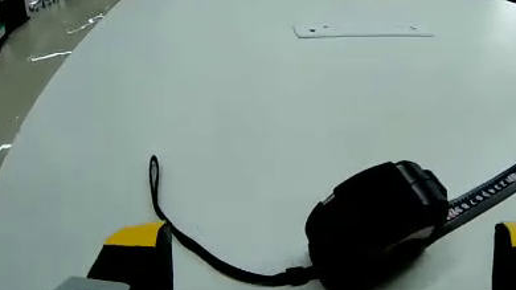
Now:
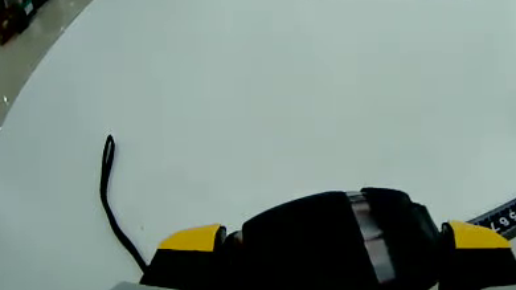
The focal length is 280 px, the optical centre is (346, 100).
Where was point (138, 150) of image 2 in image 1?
[182, 167]
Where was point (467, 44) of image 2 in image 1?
[437, 76]
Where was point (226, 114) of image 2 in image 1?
[258, 136]
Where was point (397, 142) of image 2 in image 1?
[394, 151]
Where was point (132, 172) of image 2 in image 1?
[181, 186]
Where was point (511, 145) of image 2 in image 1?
[479, 148]
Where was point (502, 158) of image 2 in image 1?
[473, 158]
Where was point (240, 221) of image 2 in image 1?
[289, 214]
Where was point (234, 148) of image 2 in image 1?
[272, 162]
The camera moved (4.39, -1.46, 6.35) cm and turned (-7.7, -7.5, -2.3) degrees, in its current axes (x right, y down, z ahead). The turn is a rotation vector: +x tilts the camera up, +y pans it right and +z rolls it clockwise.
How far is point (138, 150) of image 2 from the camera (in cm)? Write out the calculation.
Same point in image 1: (182, 167)
Lens distortion: too large to triangulate
Depth ~ 16.9 cm
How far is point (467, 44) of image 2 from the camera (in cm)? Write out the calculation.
Same point in image 1: (437, 76)
Lens distortion: too large to triangulate
Depth ~ 32.3 cm
